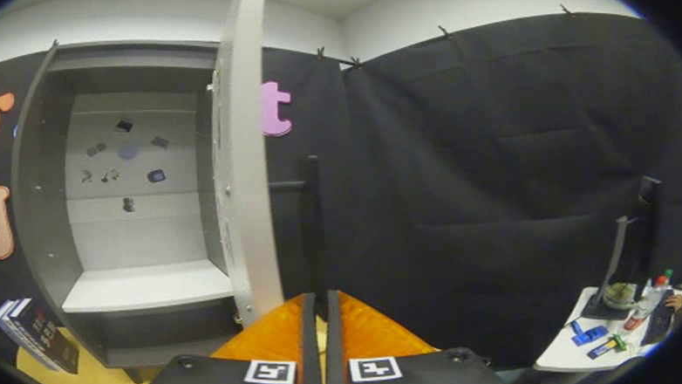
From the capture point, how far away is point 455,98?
3.601 feet

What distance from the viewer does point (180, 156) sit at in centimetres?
74.3

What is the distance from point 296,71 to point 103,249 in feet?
3.759

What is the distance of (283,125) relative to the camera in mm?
1150

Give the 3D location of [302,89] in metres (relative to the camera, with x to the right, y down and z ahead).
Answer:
(-0.171, -0.543, 1.231)

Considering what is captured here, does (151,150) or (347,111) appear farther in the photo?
(347,111)

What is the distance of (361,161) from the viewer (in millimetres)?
1348

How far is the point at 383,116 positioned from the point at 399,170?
30.7cm

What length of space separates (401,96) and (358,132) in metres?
0.291

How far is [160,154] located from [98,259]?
400 millimetres

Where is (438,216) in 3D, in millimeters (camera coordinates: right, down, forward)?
(405, 111, 1133)

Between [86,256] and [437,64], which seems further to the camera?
[437,64]

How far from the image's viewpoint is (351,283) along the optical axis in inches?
50.66

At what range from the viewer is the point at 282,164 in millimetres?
1138

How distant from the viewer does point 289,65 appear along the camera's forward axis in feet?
3.926

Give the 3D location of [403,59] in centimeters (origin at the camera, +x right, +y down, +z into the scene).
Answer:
(32.0, -74.5, 124.8)

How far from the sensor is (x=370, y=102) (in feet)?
4.319

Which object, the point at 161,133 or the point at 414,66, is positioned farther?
the point at 414,66

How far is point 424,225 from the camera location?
1.174 meters

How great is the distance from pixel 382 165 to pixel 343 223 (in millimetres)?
355

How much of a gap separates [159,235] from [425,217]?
0.997 meters
